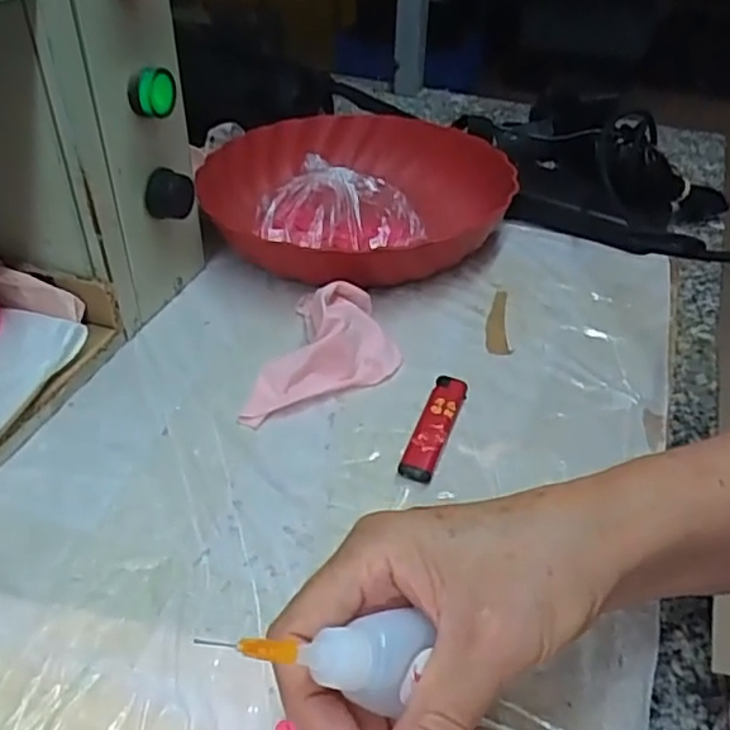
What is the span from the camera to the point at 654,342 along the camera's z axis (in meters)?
0.483

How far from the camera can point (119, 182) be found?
16.62 inches

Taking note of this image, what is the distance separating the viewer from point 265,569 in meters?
0.332

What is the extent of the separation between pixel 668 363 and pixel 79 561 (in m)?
0.370

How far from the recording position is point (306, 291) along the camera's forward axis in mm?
504

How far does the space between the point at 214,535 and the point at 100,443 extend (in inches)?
3.87

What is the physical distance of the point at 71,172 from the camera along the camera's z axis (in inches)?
15.37

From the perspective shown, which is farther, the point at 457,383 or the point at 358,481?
the point at 457,383

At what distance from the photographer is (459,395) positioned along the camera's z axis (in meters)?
0.417

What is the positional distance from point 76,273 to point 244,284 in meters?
0.124

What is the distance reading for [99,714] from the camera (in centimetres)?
27.9

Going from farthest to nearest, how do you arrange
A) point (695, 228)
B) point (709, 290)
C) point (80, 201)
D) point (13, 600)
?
point (695, 228), point (709, 290), point (80, 201), point (13, 600)

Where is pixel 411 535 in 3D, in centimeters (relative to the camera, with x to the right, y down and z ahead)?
(1.5, 5.5, 22.8)

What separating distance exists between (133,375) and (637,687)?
0.323 metres

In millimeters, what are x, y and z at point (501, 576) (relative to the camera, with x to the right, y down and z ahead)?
(42, 65, 217)

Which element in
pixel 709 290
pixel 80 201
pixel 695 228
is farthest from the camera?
pixel 695 228

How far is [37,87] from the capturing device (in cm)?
36.2

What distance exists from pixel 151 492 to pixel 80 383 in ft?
0.337

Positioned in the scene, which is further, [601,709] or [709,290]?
[709,290]

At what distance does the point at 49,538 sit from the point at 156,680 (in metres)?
0.098

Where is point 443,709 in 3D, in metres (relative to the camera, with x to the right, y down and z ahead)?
(0.023, 0.100, 0.207)

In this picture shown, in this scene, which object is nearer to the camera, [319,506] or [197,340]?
[319,506]

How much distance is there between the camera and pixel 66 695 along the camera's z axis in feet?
0.933
